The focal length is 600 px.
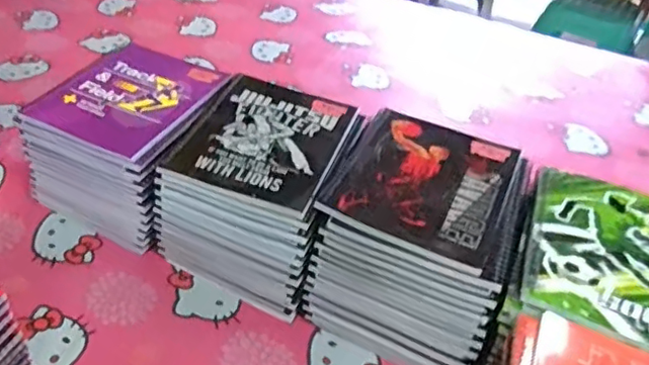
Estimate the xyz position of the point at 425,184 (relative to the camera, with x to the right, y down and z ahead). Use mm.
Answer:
(92, 2, 590)

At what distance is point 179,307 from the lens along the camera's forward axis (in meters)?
0.57

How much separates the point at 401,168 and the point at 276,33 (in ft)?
1.82

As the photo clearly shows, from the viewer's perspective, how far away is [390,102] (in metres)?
0.95

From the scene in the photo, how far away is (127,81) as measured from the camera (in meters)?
0.66

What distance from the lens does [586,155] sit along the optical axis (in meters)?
0.89

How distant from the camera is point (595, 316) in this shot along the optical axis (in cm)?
49.5

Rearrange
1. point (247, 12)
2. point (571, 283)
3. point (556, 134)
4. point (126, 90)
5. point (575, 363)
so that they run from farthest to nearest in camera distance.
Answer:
point (247, 12) > point (556, 134) > point (126, 90) > point (571, 283) > point (575, 363)

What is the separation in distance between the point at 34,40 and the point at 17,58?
8.1cm

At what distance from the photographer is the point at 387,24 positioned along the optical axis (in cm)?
116.5

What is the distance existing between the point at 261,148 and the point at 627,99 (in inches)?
27.88

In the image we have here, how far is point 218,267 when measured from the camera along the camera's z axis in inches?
23.22

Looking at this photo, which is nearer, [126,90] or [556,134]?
[126,90]

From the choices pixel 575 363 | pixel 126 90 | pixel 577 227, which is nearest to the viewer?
pixel 575 363

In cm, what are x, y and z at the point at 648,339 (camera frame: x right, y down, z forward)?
(23.5, 11.7, 48.8)

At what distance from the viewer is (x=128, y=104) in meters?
0.62

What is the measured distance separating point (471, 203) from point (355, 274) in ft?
0.41

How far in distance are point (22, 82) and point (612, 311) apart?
0.80 m

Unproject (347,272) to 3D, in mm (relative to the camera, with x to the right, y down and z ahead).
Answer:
(17, 80, 545)

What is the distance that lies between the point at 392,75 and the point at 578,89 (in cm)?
30.5

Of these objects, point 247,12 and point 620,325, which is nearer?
point 620,325

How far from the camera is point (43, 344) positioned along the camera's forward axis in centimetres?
50.6

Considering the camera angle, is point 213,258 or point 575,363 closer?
point 575,363
